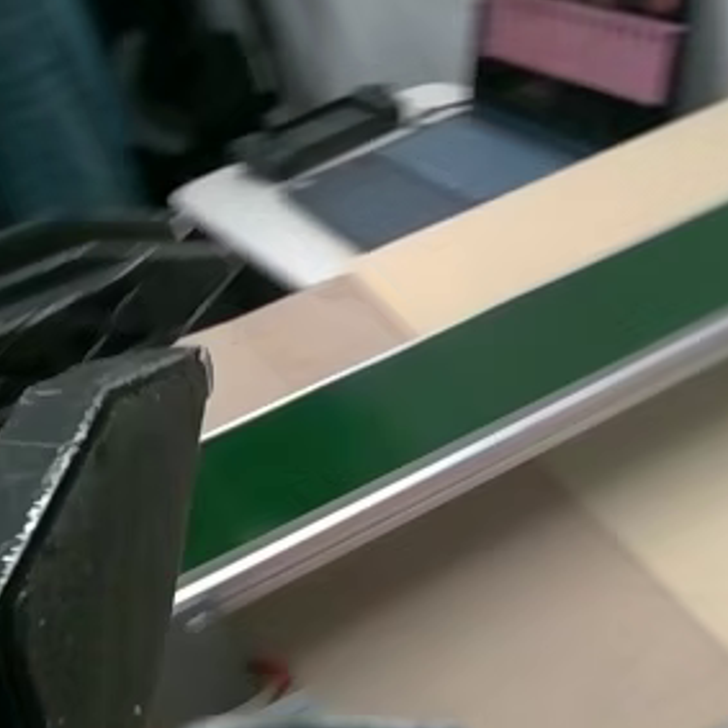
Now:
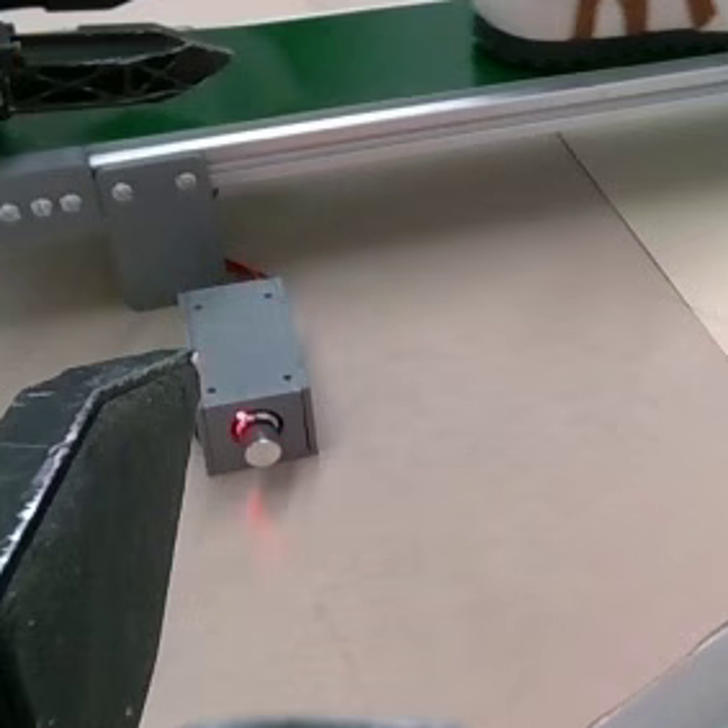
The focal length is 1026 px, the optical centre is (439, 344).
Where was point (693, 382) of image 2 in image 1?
[695, 674]
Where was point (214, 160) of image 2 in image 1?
[229, 590]
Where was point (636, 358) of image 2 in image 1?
[639, 662]
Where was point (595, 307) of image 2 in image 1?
[589, 615]
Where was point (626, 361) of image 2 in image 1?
[631, 668]
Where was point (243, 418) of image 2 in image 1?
out of view
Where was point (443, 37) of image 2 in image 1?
[388, 399]
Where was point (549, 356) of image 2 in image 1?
[561, 682]
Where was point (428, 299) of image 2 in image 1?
[438, 650]
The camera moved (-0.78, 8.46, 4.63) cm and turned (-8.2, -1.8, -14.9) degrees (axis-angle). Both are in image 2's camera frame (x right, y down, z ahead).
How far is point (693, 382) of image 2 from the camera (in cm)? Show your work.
In image 1: (695, 674)
Lens distortion: small
With the camera's turn undone = (695, 674) rotated by (8.2, 1.8, 14.9) degrees = (646, 578)
Disparity in y = 578 − 382 = 196 px
Pixels from centre = 578 − 344 = 234 px
Depth = (focal length × move down − pixels from centre × move ahead) ÷ disparity = (1026 × 8.46 − 234 × 4.63) ÷ 196 = (8679.96 − 1083.42) ÷ 196 = 7596.54 ÷ 196 = 38.8 cm
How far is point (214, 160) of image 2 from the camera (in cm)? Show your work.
In image 1: (229, 590)
Lens distortion: small
With the camera's turn undone = (229, 590) rotated by (8.2, 1.8, 14.9) degrees = (230, 383)
Disparity in y = 383 − 160 = 223 px
Pixels from centre = 383 − 344 = 39 px
Depth = (focal length × move down − pixels from centre × move ahead) ÷ disparity = (1026 × 8.46 − 39 × 4.63) ÷ 223 = (8679.96 − 180.57) ÷ 223 = 8499.39 ÷ 223 = 38.1 cm
